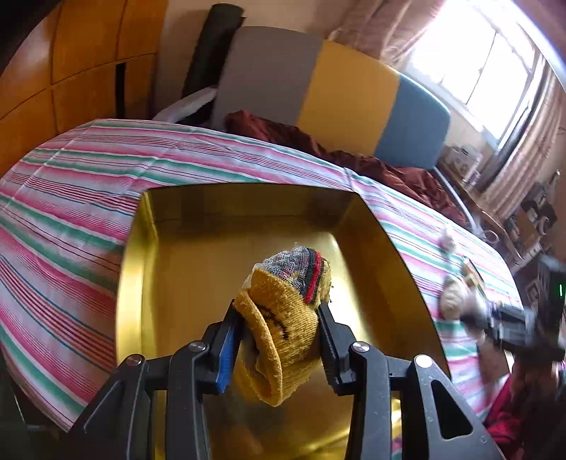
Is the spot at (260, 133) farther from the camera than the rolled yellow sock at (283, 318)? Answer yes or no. Yes.
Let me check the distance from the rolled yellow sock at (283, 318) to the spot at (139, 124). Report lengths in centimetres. Around 55.0 cm.
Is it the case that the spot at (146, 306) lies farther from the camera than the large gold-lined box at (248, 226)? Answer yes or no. No.
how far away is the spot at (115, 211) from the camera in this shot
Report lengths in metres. Around 0.227 m.
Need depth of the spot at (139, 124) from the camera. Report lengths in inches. Around 15.1 in.
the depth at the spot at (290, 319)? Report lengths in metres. Around 0.089 m.
